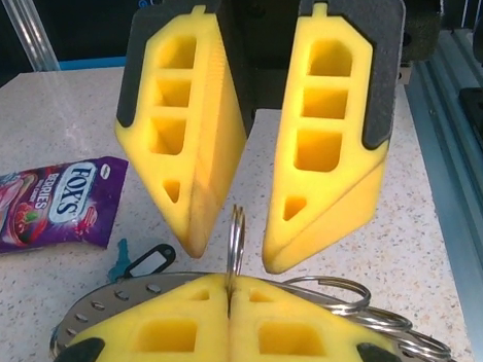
[INFO] forward distance from the gripper tips along the gripper's axis to the purple foil sweet packet (centimeters): 24.8
[INFO] forward distance from the gripper tips along the gripper's axis to the black plastic tag (centimeters): 19.7
[INFO] the black plastic tag offset left or right of the jaws (centimeters): 6.9 left
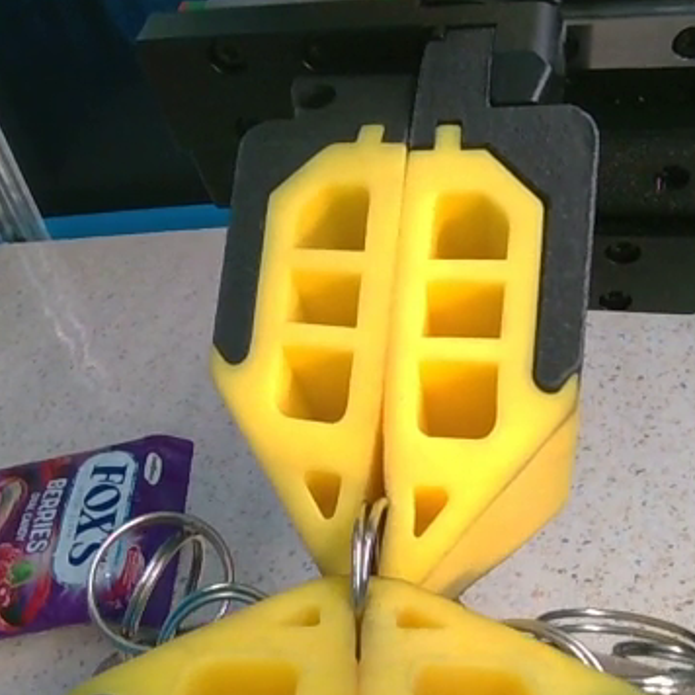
[INFO] forward distance from the gripper tips along the gripper's axis to the purple candy packet (centimeters): 23.5
[INFO] the purple candy packet offset left or right of the jaws (centimeters): 18.0 left
